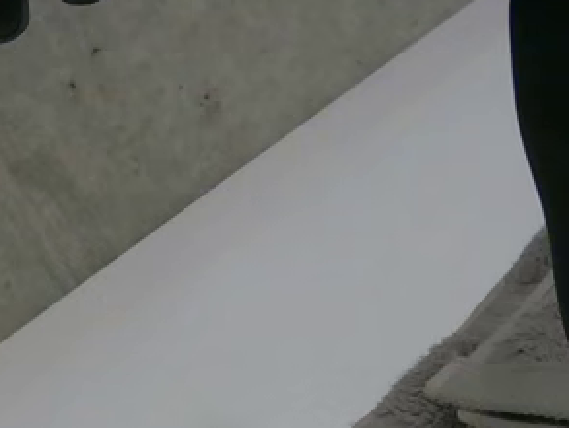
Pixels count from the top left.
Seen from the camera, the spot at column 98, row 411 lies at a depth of 43 centimetres.
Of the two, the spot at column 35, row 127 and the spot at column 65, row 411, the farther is the spot at column 35, row 127.
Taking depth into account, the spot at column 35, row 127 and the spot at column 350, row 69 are 36 centimetres apart.
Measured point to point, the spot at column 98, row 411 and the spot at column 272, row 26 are 49 centimetres apart.
